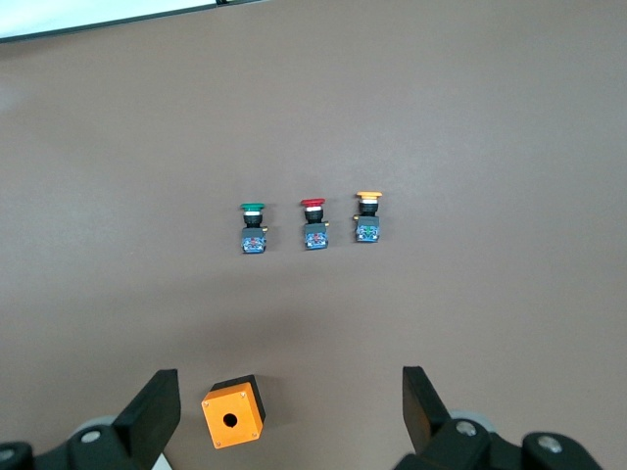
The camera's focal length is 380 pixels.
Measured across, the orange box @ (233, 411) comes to 8.8 cm.
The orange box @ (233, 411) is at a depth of 57.4 cm.
